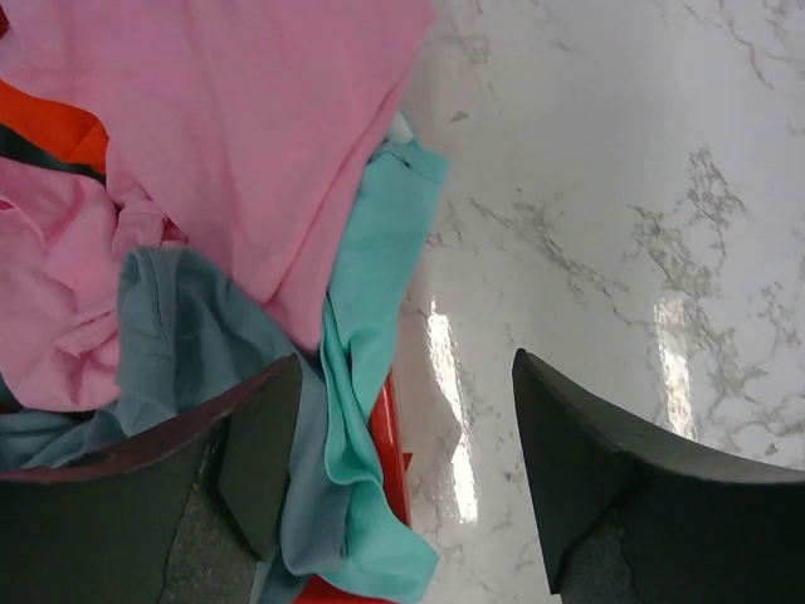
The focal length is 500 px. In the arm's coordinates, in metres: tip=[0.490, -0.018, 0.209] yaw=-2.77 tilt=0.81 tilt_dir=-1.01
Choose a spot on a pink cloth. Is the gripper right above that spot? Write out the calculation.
Pink cloth: pixel (244, 112)
Going straight down, the gripper lands at: (462, 307)
Error right in the picture ≈ -0.104 m
Error up in the picture ≈ 0.109 m
Picture right, in the arm's axes = (cos(yaw), sin(yaw)) = (cos(-2.77), sin(-2.77)) = (-0.932, -0.363)
Picture up, in the arm's axes = (-sin(yaw), cos(yaw)) = (0.363, -0.932)
Move = error right · picture right + error up · picture up = -0.104 · (-0.932, -0.363) + 0.109 · (0.363, -0.932) = (0.136, -0.064) m
Goal = tip + move = (0.490, -0.018) + (0.136, -0.064) = (0.626, -0.082) m
Length of the move = √(0.136² + (-0.064)²) = 0.150 m
Lined up (within 0.02 m)? 0.150 ≥ 0.02, so no
